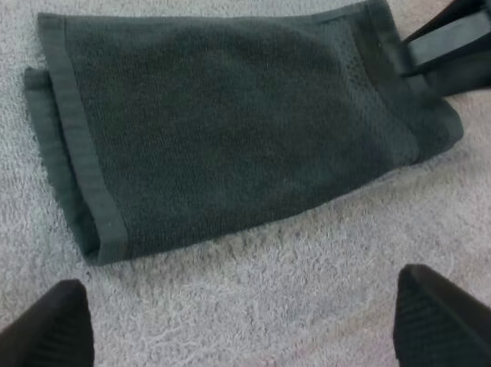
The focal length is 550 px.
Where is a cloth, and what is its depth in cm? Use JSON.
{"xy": [187, 131], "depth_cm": 33.1}
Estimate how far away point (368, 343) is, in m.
0.340
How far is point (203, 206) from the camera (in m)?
0.316
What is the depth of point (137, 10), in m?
0.346
